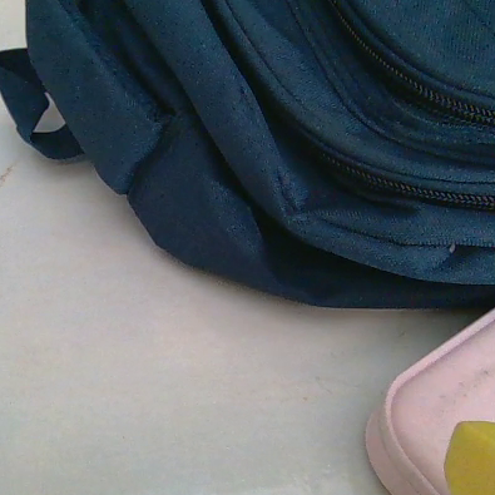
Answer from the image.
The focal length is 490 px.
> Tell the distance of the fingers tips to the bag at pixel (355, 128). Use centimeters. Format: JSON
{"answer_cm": 9.9}
